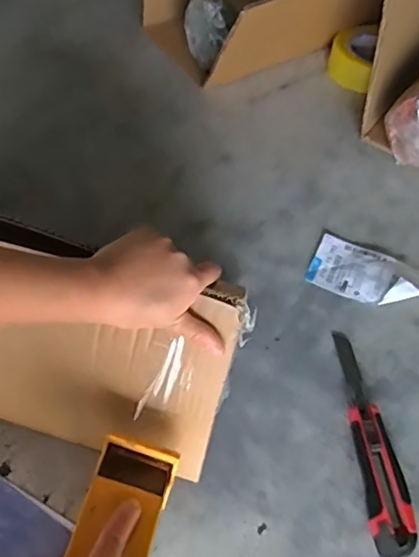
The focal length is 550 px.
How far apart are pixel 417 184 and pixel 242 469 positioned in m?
0.459

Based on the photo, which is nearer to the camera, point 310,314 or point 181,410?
point 181,410

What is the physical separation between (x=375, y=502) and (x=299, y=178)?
16.54 inches

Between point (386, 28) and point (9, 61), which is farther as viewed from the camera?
point (9, 61)

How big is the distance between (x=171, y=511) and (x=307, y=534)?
0.406 feet

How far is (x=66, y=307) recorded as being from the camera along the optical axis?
1.244 feet

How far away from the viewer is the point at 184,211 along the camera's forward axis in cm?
70.5

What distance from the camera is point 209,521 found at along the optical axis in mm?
504

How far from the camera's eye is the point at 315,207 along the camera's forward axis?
0.730 m

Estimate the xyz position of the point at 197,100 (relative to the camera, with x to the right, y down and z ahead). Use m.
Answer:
(-0.020, -0.277, 0.845)

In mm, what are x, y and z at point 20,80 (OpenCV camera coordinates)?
(-301, -316, 845)

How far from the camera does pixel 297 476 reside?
527mm

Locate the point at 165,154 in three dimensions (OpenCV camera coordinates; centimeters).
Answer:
(-6.4, -17.8, 77.4)

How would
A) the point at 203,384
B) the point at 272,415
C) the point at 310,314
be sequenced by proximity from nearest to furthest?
1. the point at 203,384
2. the point at 272,415
3. the point at 310,314

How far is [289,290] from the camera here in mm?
656

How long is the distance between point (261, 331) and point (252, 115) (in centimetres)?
37.5

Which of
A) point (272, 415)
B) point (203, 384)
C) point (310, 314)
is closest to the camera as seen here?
point (203, 384)

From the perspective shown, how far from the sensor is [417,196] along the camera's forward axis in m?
0.747

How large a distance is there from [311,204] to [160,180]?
0.204 metres

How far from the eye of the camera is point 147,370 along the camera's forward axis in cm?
46.5

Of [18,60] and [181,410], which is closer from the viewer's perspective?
[181,410]

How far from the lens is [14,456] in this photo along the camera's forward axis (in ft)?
1.718

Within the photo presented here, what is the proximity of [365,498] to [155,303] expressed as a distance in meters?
0.280
